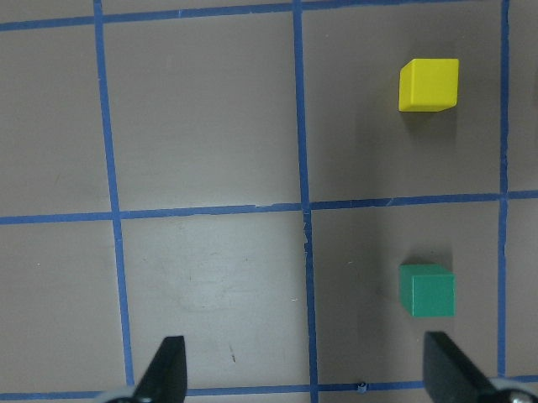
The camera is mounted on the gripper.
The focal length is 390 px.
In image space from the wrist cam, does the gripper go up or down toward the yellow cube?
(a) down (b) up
b
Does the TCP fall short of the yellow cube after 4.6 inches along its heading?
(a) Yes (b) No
a
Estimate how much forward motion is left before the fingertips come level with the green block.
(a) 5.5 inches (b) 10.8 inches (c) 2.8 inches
b
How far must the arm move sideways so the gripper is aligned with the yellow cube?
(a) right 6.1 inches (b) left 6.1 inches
a
